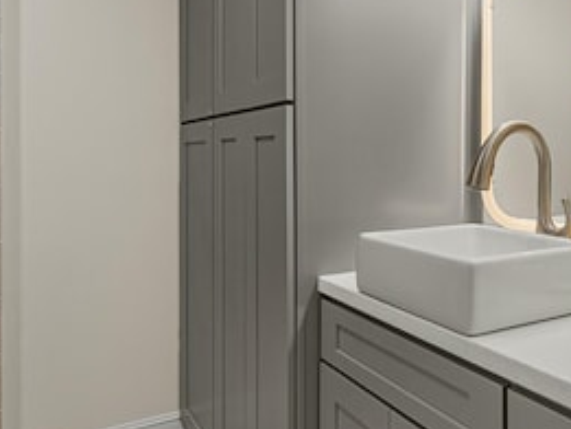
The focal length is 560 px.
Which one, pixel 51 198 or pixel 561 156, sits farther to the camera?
pixel 51 198

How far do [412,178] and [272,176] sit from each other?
40cm

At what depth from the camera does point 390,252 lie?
1.20 m

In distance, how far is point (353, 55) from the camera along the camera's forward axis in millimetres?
1470

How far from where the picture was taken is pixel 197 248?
7.50ft

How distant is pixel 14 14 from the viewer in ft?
7.13

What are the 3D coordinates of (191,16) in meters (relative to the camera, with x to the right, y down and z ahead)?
(-0.37, -0.82, 2.26)

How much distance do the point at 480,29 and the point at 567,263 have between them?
869 millimetres

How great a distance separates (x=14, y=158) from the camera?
87.7 inches

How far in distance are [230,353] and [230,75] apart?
917 millimetres

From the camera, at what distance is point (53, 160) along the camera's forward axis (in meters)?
2.30

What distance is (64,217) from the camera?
234 cm

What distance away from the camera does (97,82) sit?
2341mm

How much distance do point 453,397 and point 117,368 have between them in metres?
1.78

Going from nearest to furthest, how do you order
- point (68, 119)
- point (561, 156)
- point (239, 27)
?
1. point (561, 156)
2. point (239, 27)
3. point (68, 119)

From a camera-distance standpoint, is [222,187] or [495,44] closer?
[495,44]

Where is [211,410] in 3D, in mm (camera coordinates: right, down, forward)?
(-249, 697, 2162)

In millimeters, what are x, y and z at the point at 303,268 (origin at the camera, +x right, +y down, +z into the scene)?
(57, 133, 1484)

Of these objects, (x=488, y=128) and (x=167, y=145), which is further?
(x=167, y=145)

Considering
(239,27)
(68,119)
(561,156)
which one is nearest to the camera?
(561,156)

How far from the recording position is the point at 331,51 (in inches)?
56.8

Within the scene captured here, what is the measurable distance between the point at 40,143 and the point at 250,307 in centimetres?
113

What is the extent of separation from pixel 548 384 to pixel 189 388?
6.21 feet
